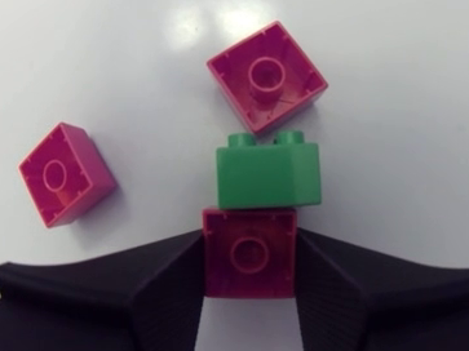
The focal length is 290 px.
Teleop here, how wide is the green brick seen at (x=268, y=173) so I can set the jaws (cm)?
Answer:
1.9 centimetres
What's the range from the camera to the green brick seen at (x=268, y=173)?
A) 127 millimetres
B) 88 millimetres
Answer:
B) 88 millimetres
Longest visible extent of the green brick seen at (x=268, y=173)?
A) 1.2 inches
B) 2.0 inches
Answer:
A) 1.2 inches
